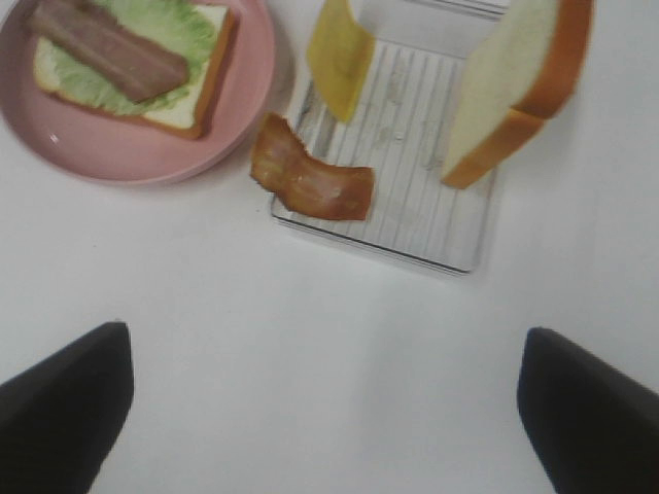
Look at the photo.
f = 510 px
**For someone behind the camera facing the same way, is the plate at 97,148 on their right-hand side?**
No.

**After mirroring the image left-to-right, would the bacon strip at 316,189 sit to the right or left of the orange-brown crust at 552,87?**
Right.

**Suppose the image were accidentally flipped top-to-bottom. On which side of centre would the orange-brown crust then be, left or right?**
Right.

